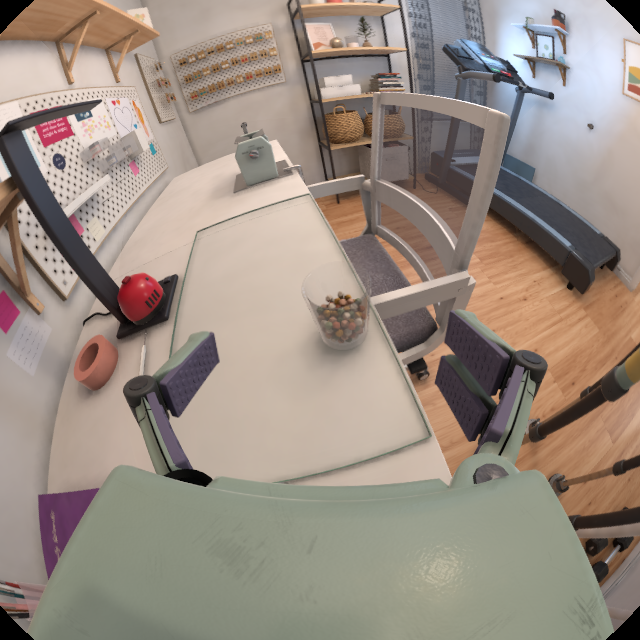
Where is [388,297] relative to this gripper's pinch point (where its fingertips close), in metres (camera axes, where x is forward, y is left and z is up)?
(0.260, -0.101, 0.050)

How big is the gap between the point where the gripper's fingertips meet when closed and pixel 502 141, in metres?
0.39

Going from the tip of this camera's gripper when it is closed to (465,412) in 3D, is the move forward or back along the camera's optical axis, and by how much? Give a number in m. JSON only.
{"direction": "back", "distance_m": 0.032}

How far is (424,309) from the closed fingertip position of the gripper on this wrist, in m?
0.55

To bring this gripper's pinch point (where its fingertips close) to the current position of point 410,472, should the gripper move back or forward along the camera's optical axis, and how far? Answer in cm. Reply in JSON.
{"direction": "forward", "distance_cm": 6.7}

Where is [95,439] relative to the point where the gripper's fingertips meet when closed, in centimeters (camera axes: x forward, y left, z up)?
(12.8, 34.7, -16.7)

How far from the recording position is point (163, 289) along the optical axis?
0.42m

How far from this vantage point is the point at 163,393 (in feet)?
0.28

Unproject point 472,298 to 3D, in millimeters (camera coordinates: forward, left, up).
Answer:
(1194, -801, 113)

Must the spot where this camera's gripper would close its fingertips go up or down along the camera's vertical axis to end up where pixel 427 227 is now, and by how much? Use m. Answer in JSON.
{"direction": "up", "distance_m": 0.236}

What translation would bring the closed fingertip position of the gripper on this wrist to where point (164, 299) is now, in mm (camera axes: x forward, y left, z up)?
(266, 277, 51)

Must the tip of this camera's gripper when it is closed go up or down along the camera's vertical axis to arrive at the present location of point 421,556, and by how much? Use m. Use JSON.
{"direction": "down", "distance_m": 0.016}

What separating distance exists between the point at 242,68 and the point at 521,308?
249.6 centimetres

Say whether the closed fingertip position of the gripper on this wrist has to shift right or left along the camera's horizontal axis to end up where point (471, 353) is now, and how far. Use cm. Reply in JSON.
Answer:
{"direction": "right", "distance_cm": 6.0}

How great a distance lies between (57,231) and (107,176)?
49.1 cm

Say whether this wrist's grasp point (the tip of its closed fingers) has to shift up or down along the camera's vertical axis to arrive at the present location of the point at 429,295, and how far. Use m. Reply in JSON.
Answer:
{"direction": "up", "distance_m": 0.055}

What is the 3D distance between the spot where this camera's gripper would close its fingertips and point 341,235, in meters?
1.70

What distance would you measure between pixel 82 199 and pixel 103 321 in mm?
339

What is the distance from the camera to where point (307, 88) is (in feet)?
4.80

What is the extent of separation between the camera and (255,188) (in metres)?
0.68
